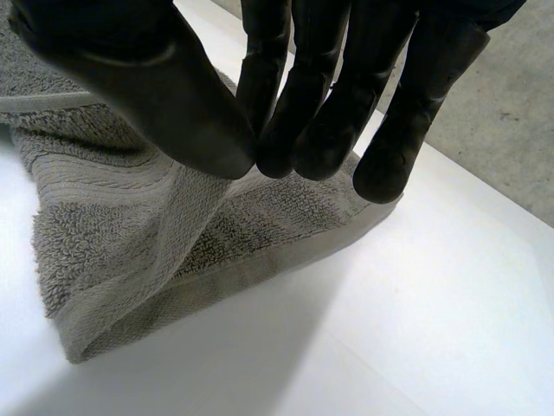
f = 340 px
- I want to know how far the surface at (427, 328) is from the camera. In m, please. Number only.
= 0.224
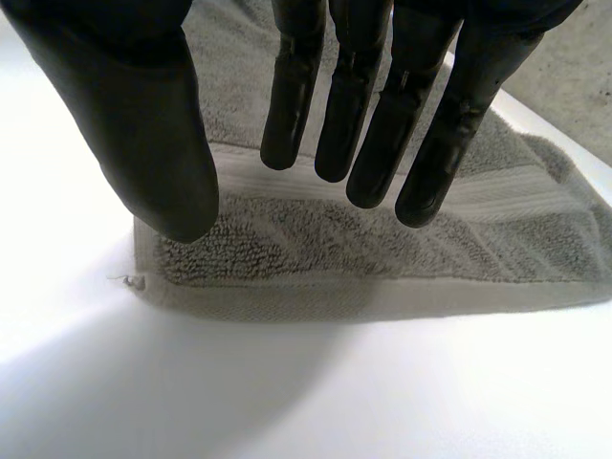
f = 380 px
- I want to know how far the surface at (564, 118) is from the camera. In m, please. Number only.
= 0.622
